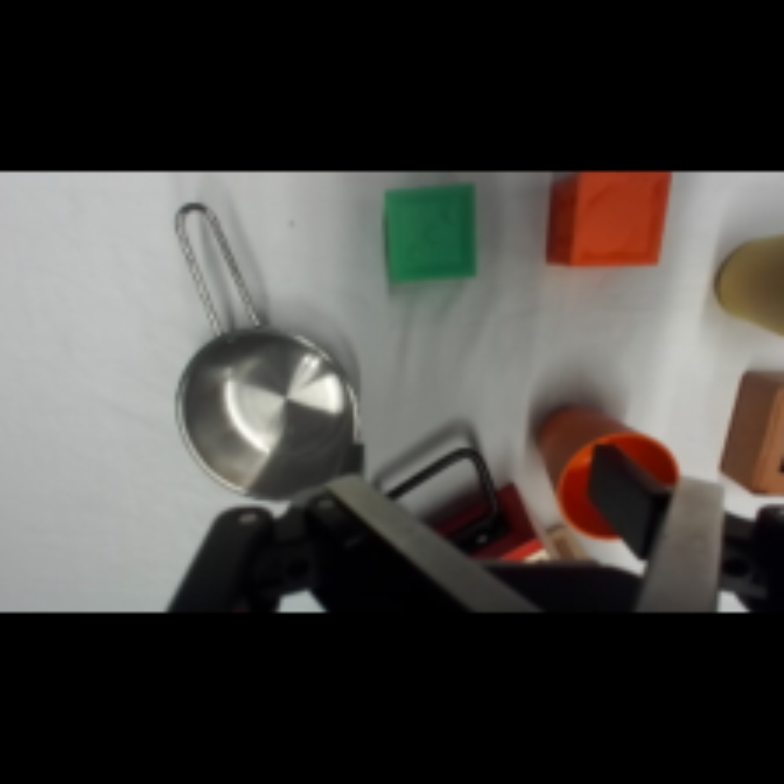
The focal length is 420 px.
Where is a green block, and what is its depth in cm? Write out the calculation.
Pixel: (432, 232)
Edge pixels: (386, 234), (474, 234)
Span in the image = 474 - 386 = 88 px
Actual span ≈ 5.4 cm
Distance from the camera = focal length × actual span / span in the image = 420 × 5.4 / 88 = 25.8 cm
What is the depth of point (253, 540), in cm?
9.5
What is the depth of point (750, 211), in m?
0.295
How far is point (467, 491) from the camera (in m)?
0.364
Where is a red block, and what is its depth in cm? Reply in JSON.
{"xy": [607, 218], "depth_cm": 25.5}
